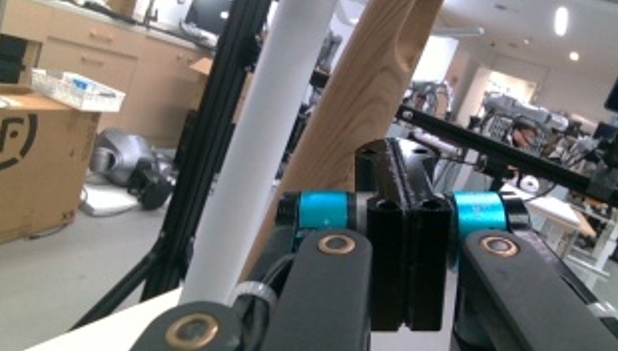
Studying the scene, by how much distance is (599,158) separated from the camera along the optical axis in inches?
31.77

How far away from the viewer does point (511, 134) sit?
3.184 m

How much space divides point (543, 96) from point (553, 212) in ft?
9.817

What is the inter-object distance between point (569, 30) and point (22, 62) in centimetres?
520.2

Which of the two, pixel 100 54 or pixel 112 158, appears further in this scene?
pixel 100 54

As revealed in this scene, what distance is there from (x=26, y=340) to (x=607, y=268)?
5.160 metres

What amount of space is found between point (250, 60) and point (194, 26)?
2.550m

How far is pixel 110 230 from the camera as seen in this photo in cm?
203.9

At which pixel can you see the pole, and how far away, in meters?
(266,120), 0.151 meters

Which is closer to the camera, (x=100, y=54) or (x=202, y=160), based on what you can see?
(x=202, y=160)

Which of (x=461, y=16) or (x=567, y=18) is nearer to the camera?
(x=567, y=18)

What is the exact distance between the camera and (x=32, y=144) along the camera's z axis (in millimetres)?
1639

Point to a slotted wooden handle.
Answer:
(375, 90)

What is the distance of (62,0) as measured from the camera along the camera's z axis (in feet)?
8.286

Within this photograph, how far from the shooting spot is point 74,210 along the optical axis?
6.413 feet

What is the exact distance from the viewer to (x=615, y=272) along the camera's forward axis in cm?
449.3

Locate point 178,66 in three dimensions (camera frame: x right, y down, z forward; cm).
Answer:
(-92.2, -77.8, 315.3)

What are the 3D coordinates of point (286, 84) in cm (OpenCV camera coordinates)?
(-0.8, -3.1, 14.9)

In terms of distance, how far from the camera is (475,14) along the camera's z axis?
5.149 meters
